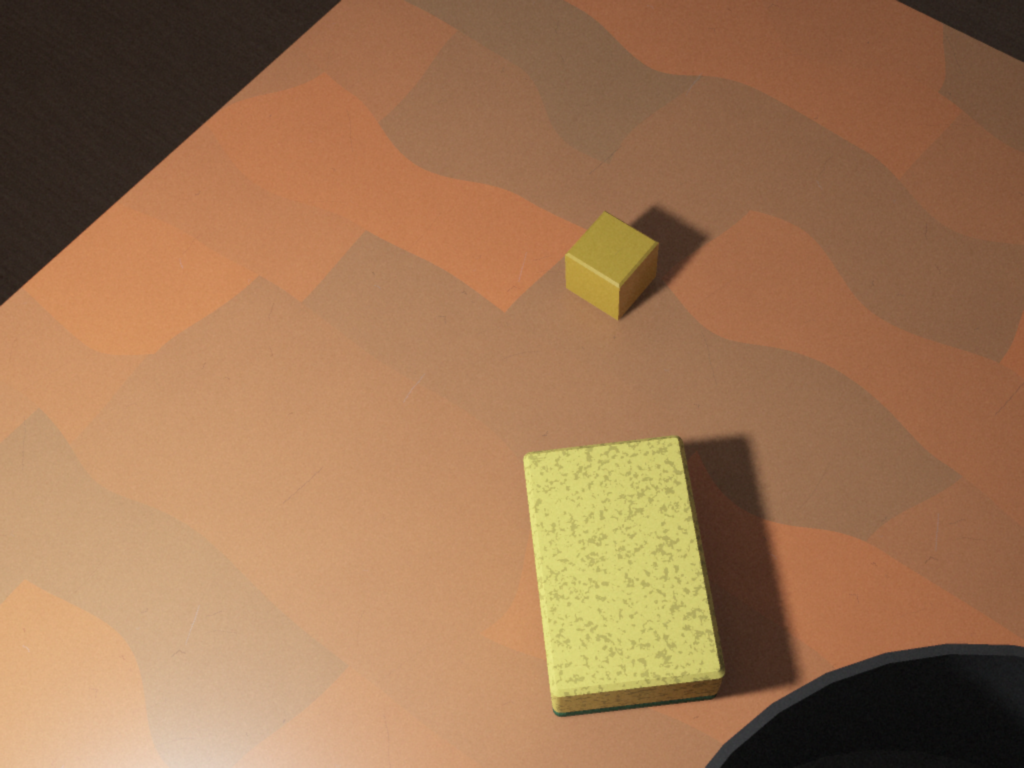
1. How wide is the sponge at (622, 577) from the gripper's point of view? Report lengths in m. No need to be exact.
0.06
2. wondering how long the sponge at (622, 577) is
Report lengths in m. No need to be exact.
0.10
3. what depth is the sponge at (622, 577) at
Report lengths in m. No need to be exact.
0.44
